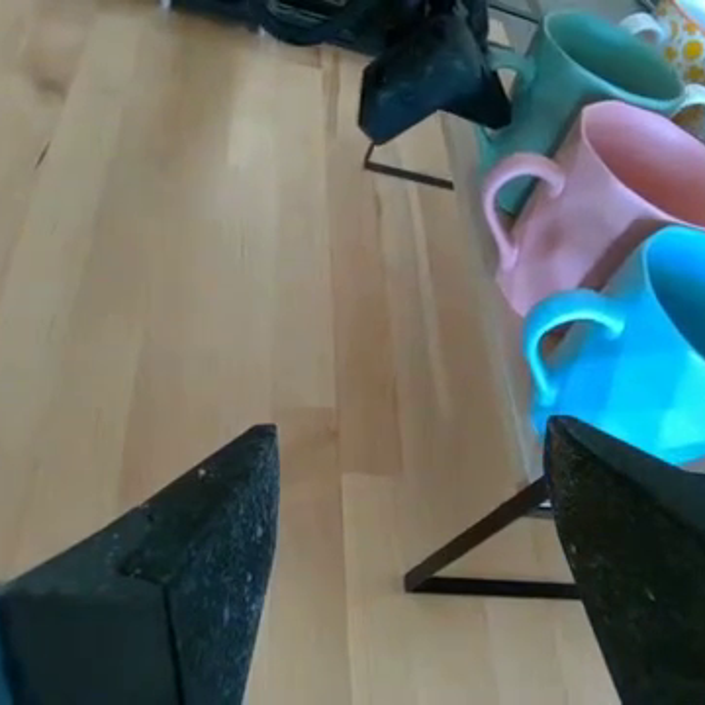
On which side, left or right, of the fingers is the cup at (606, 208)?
right
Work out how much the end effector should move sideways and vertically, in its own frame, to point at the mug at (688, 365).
0.116 m to the right, then 0.030 m down
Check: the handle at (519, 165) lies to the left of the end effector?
no
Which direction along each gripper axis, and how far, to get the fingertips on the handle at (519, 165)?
0.071 m to the right, then 0.033 m up, then 0.209 m forward
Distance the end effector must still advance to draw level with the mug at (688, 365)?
0.119 m
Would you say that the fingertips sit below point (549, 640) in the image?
no
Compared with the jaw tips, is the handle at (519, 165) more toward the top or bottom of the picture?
top
